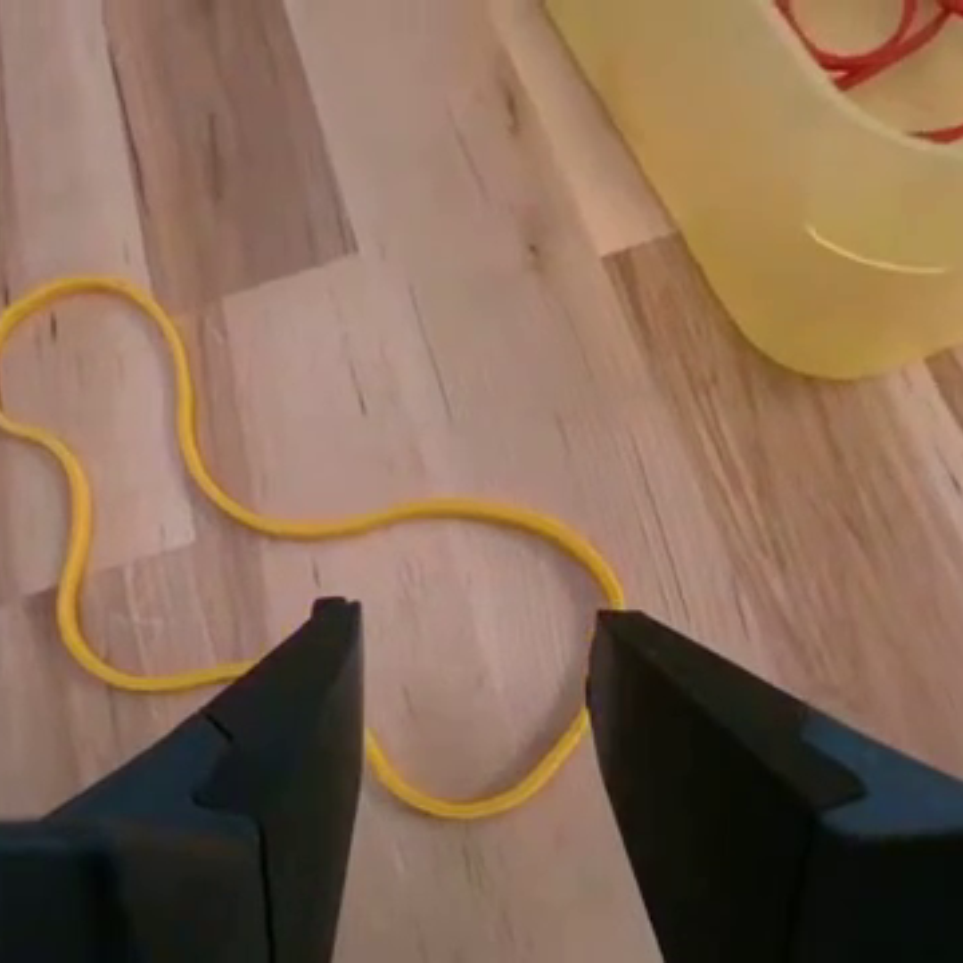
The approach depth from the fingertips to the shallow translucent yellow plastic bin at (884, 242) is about 0.013 meters.
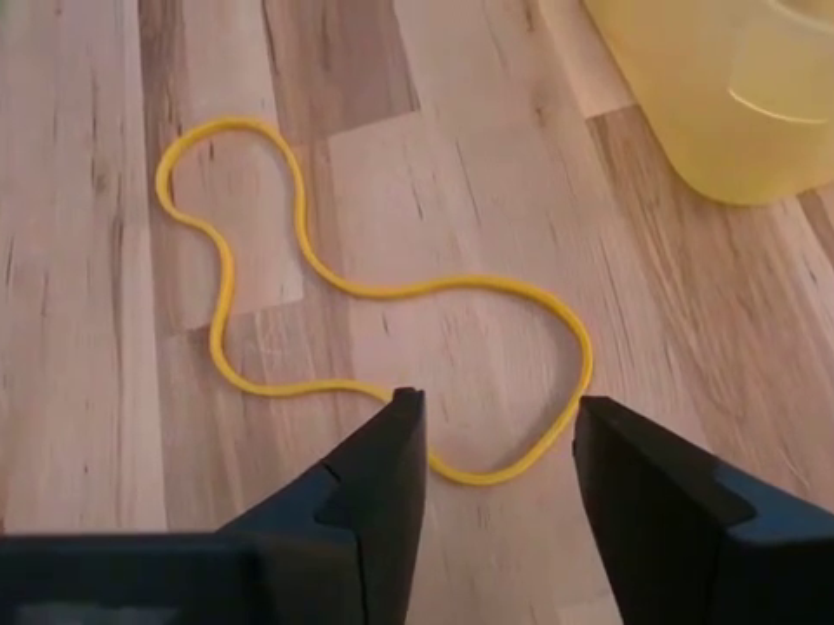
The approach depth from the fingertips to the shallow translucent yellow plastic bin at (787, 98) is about 0.010 meters.
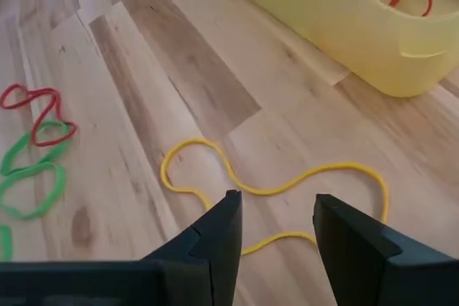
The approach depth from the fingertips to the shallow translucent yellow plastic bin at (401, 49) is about 0.032 meters.
